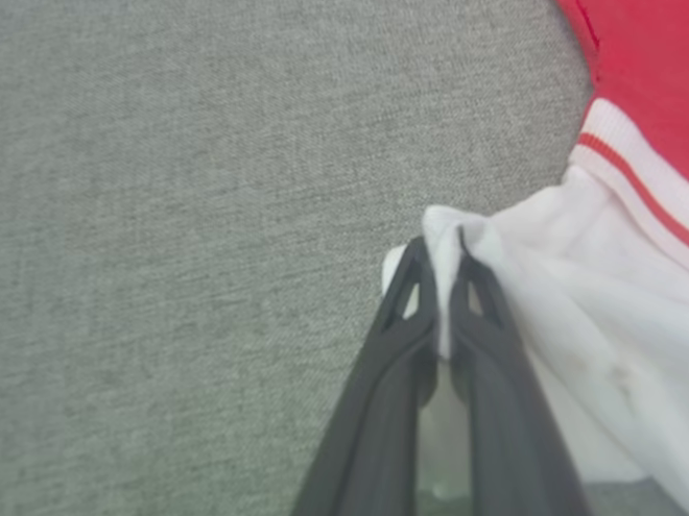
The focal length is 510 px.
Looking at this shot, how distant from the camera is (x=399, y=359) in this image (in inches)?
2.95

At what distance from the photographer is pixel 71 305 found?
0.14m

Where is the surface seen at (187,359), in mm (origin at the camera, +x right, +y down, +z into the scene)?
(-33, 22, 125)

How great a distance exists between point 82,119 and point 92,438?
0.09 m

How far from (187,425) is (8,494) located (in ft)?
0.13

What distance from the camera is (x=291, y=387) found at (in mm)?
117

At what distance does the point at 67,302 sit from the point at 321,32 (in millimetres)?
98

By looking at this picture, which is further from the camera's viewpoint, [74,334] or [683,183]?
[74,334]

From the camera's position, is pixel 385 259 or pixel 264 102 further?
pixel 264 102

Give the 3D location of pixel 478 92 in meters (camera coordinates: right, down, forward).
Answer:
(0.036, -0.046, 0.133)

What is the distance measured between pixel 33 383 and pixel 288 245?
0.06 metres

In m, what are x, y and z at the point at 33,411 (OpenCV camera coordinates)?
(-0.066, 0.033, 0.129)

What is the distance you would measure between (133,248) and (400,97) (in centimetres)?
7.8

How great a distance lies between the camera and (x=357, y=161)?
0.13 m

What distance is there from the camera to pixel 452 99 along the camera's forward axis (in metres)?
0.13

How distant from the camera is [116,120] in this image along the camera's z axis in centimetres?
15.7

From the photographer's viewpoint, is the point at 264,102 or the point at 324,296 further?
the point at 264,102

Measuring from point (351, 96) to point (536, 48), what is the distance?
5.5 cm

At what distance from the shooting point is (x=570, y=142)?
0.12m

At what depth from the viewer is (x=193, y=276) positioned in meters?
0.13

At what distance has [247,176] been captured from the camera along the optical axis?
0.14 m
